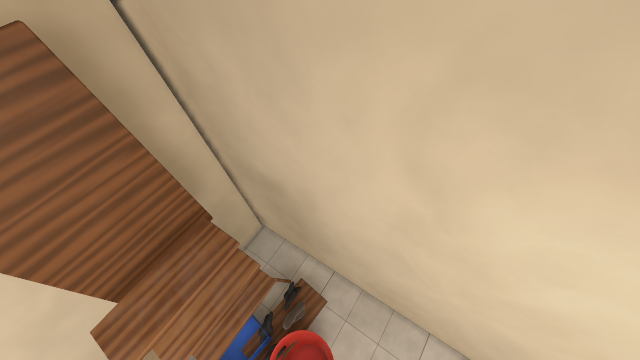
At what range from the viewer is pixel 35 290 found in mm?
1094

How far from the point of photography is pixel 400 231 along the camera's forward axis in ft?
3.125

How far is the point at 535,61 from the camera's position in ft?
1.182

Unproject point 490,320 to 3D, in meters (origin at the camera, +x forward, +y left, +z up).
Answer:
(1.061, -0.705, -0.581)

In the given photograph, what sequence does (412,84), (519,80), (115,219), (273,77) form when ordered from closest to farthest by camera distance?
(519,80)
(412,84)
(273,77)
(115,219)

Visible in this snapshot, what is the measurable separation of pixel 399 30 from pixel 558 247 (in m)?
0.587

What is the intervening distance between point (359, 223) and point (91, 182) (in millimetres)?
958

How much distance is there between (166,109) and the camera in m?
1.236

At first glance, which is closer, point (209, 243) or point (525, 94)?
point (525, 94)

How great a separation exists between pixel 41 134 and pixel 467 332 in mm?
1860

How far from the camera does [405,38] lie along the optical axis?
0.440 meters

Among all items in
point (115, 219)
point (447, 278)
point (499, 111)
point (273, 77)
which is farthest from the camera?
point (447, 278)

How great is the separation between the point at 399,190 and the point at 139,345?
976 mm

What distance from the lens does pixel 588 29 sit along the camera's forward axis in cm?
30.9

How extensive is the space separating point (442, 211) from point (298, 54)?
0.565m

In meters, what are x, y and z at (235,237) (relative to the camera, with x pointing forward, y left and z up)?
(2.137, 0.703, -0.479)

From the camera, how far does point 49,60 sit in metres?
0.623

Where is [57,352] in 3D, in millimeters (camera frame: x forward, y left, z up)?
(1285, 1314, -863)

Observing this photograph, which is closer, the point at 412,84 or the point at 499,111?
the point at 499,111

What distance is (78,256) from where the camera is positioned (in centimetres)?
86.2

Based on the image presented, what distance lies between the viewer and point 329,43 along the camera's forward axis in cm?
53.6

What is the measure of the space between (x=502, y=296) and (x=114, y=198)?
136.4 centimetres
